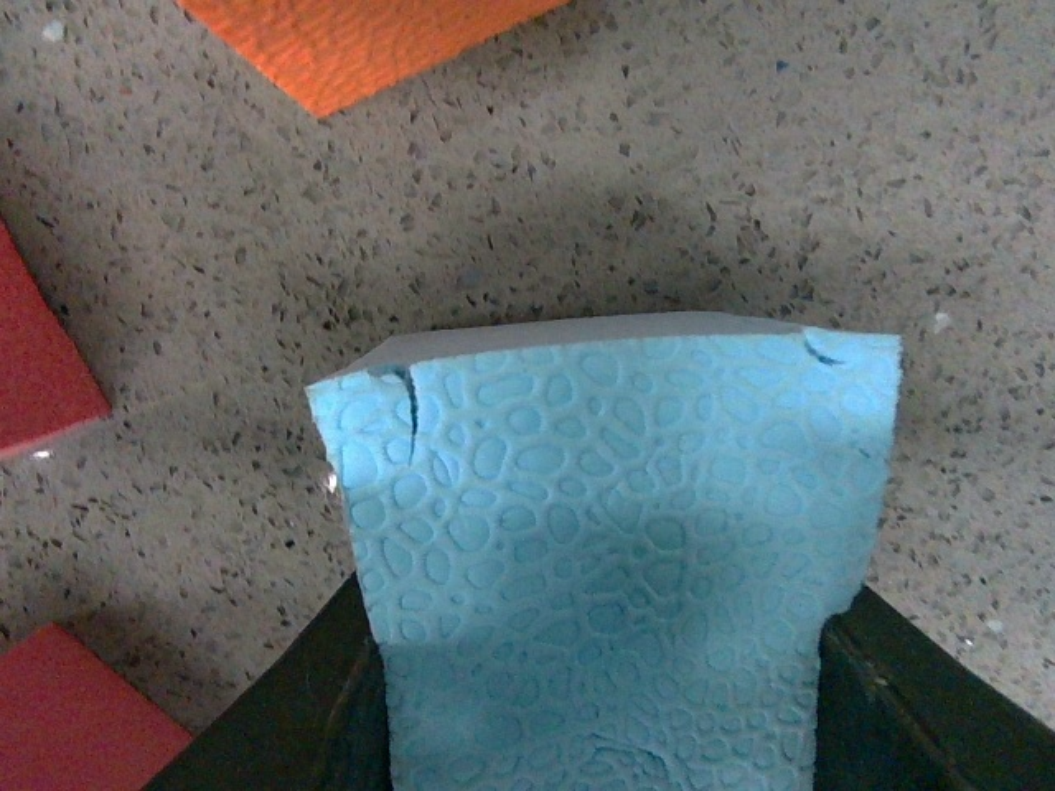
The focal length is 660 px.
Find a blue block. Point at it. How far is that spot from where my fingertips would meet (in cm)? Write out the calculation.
Where the fingertips would meet: at (584, 543), depth: about 10.2 cm
Blue block: at (614, 518), depth: about 6.7 cm
Ahead = object depth - fingertip depth = 6.7 - 10.2 = -3.5 cm
Right of the fingertips: about 0.0 cm
Down from the fingertips: about -1.0 cm
Distance = sqrt(ahead^2 + right^2 + down^2) = sqrt((-3.5)^2 + 0.0^2 + (-1.0)^2) = 3.6 cm
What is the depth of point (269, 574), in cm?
13.2
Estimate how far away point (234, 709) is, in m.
0.06
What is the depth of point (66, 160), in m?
0.12
